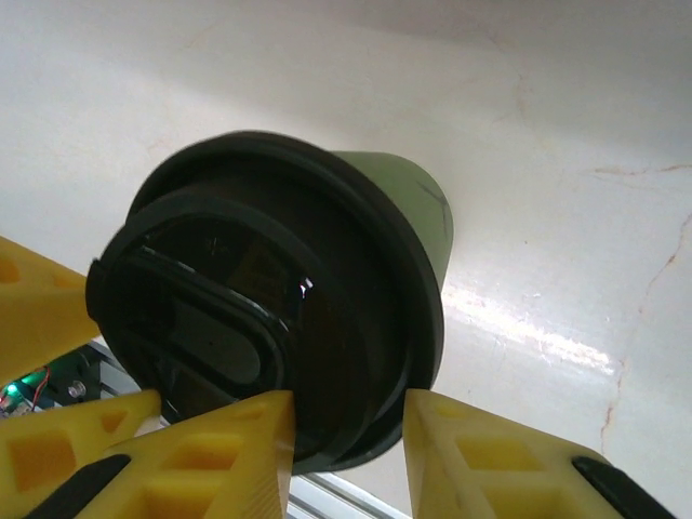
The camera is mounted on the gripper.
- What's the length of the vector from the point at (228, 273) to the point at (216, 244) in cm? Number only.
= 0.6
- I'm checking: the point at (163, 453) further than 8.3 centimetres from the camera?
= No.
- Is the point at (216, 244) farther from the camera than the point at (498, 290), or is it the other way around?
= point at (498, 290)
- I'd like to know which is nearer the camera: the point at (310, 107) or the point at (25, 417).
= point at (25, 417)
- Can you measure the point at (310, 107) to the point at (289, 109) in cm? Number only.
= 1.2
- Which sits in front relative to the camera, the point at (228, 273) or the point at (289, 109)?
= point at (228, 273)
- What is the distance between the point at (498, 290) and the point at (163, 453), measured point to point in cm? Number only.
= 15.8
